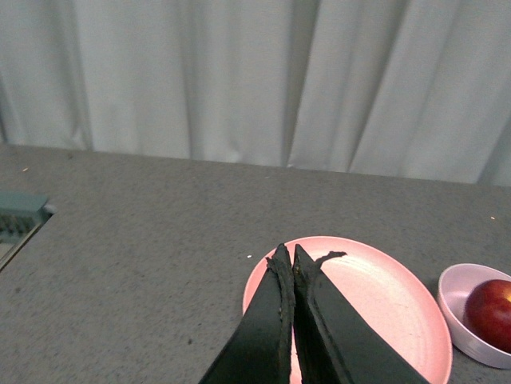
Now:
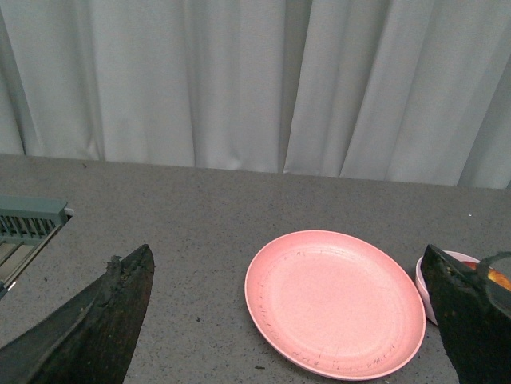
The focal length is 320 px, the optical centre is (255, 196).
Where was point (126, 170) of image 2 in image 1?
[116, 162]
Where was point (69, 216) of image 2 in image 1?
[50, 214]
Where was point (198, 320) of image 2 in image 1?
[190, 342]
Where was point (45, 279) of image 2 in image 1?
[18, 290]
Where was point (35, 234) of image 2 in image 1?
[13, 231]
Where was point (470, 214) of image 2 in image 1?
[492, 217]
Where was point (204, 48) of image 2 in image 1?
[201, 26]
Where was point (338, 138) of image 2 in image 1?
[349, 130]
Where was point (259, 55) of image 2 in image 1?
[263, 35]
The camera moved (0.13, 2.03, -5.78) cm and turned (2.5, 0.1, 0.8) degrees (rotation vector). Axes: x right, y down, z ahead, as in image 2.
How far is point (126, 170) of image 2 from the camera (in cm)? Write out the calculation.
In image 1: (116, 162)
Lens distortion: small
Corrected for the turn = (116, 162) rotated by (-2.5, -0.1, -0.8) degrees = (115, 178)
Parallax in x = 115 - 126 = -11 px
Pixels from centre = 115 - 255 = -140 px
Depth = (focal length * move right - pixels from centre * move ahead) / parallax = (320 * 0.13 - (-140) * (-5.78)) / (-11) = (41.6 - 809.2) / (-11) = -767.6 / (-11) = 69.8 cm
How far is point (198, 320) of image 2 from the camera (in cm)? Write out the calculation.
In image 1: (190, 342)
Lens distortion: small
Corrected for the turn = (190, 342) rotated by (-2.5, -0.1, -0.8) degrees = (190, 360)
Parallax in y = 360 - 320 = 40 px
Pixels from centre = 360 - 196 = 164 px
Depth = (focal length * move down - pixels from centre * move ahead) / parallax = (320 * 2.03 - 164 * (-5.78)) / 40 = (649.6 - (-947.92)) / 40 = 1597.52 / 40 = 39.9 cm
